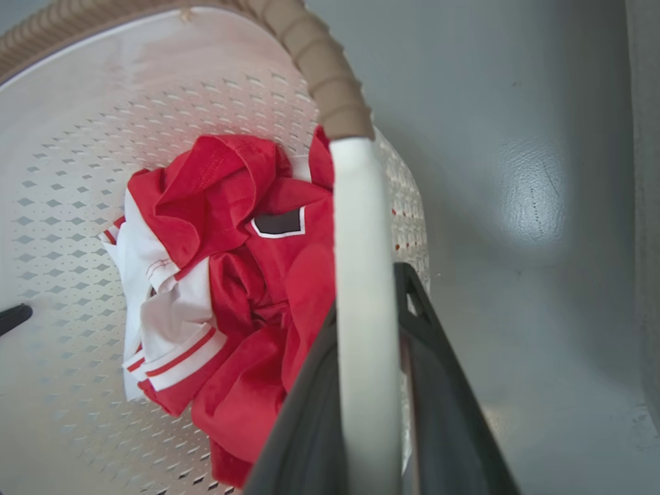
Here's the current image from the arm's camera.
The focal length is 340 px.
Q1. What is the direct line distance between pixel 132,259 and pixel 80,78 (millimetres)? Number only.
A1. 112

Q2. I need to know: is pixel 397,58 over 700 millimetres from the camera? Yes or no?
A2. No.

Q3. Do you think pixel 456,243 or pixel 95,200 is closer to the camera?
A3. pixel 95,200

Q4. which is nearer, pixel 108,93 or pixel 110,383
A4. pixel 108,93

